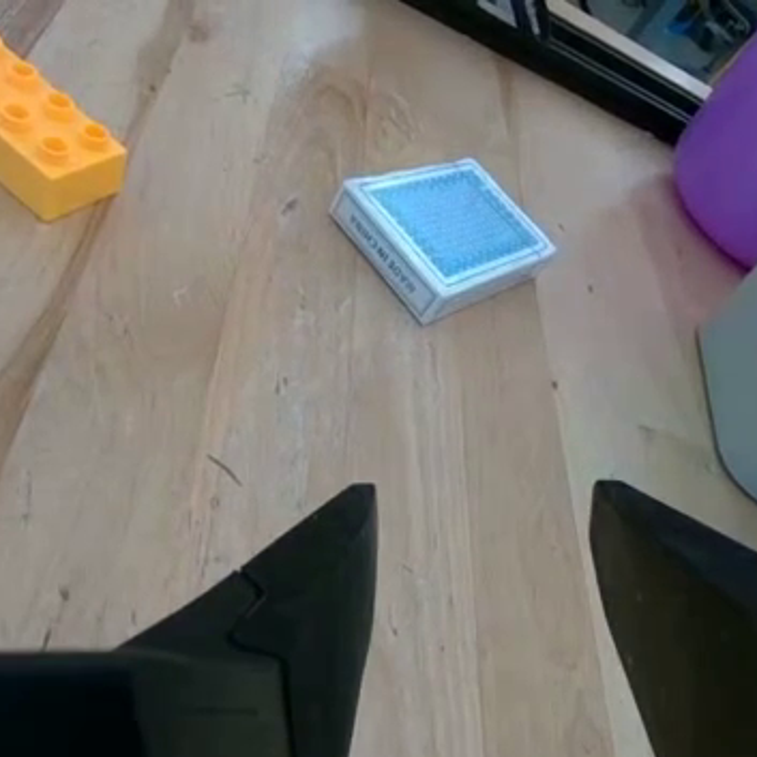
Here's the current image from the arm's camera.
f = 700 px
How big a vertical shift, in the gripper's own frame, aims the gripper at the orange brick near column 13, row 121? (Unit: millimetres) Answer: up by 58
Question for the scene: gripper goes 59mm ahead in its facing direction — is the orange brick near column 13, row 121 still beyond it? Answer: Yes.
What left-right shift would put the TCP in line with the orange brick near column 13, row 121? (Unit: millimetres) Answer: left by 135
